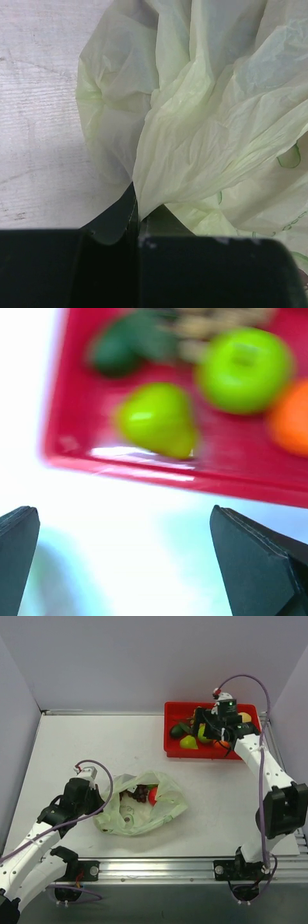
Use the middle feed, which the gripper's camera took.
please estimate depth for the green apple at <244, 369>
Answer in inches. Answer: The estimated depth of the green apple at <244, 369> from the camera is 11.0 inches.
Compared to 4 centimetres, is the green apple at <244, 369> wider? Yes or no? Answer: Yes.
